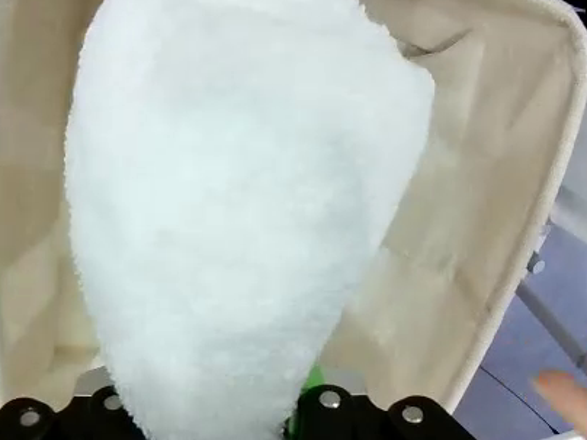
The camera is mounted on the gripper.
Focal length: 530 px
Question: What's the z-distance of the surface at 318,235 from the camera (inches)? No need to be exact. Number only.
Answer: 4

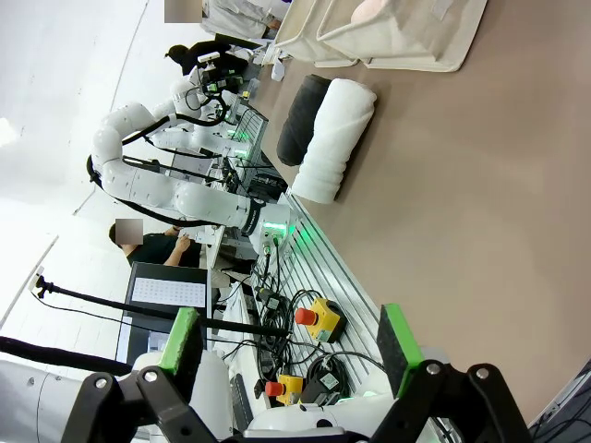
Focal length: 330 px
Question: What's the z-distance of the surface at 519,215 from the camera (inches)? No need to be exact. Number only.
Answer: 10

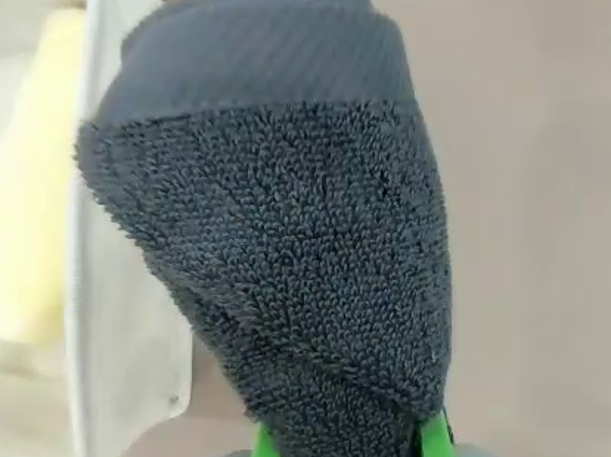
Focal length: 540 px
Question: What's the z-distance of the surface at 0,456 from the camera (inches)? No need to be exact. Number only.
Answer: 10

